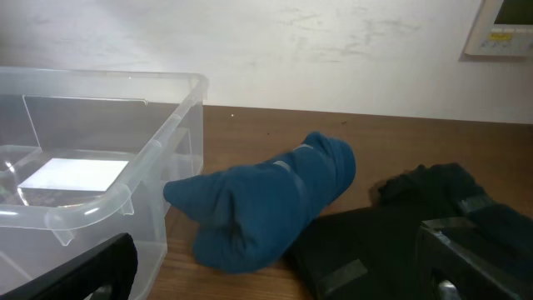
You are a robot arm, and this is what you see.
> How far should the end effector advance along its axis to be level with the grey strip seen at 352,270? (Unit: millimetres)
About 84 millimetres
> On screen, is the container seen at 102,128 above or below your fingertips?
Above
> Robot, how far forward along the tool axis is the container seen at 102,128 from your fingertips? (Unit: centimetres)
About 32.8 centimetres
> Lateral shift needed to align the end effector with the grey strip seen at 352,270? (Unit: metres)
Right 0.071 metres
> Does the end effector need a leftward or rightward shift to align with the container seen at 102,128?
Left
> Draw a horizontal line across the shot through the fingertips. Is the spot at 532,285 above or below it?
Below
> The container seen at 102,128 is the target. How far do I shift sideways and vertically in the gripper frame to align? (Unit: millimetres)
Left 259 millimetres / down 77 millimetres
